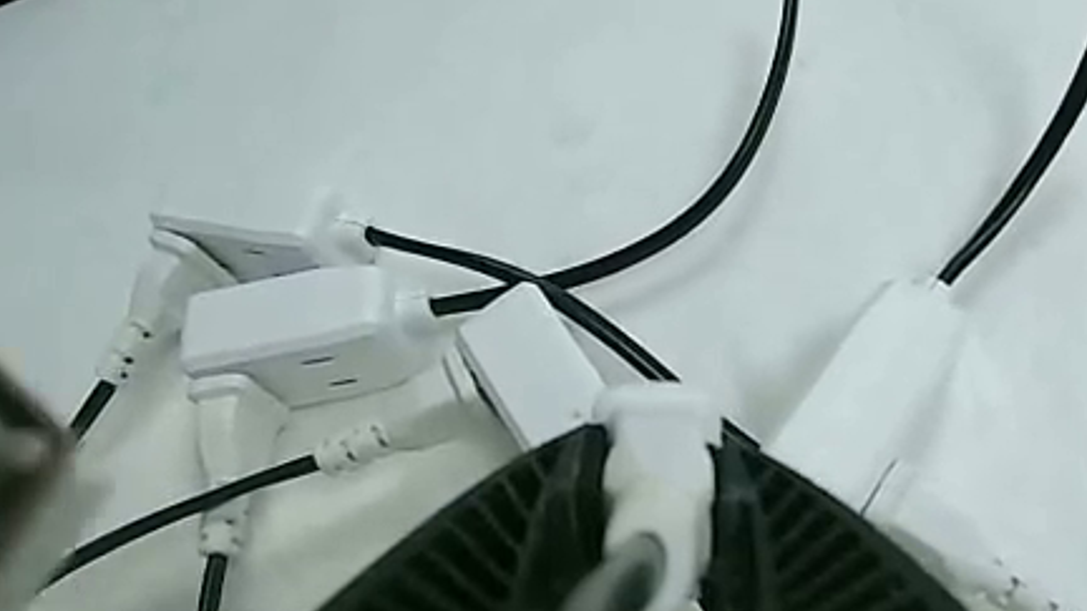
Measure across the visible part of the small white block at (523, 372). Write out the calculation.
Actual span: about 2.0 cm
Opposite edges: (488, 396), (572, 340)
Span in pixels = sqrt((572 - 488)^2 + (396 - 340)^2) = 101 px
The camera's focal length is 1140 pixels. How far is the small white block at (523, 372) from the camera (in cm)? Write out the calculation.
Distance from the camera = focal length * actual span / span in pixels = 1140 * 2.0 / 101 = 22.6 cm
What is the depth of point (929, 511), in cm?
20.2
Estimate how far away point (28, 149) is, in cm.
35.5
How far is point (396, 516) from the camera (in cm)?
24.9
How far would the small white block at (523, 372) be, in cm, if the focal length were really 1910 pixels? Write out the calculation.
Distance from the camera = focal length * actual span / span in pixels = 1910 * 2.0 / 101 = 37.8 cm
